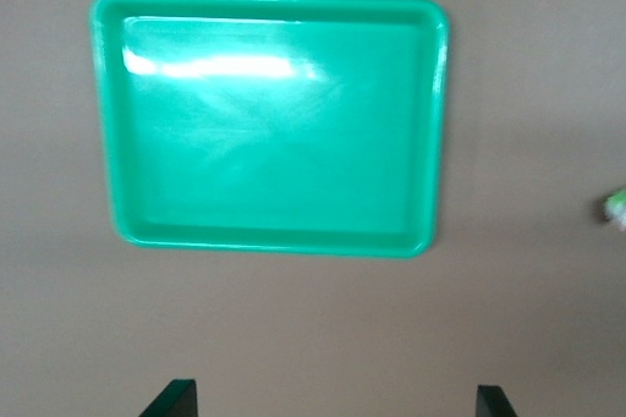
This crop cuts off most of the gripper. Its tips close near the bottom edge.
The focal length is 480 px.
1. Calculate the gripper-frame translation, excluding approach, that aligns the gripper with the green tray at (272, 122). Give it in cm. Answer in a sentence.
For a straight-on approach to the green tray, shift the end effector 8.8 cm left and 14.6 cm up.
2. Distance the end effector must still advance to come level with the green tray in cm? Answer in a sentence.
Depth-wise, along the approach, the green tray lies in front of the fingers by 33.6 cm.
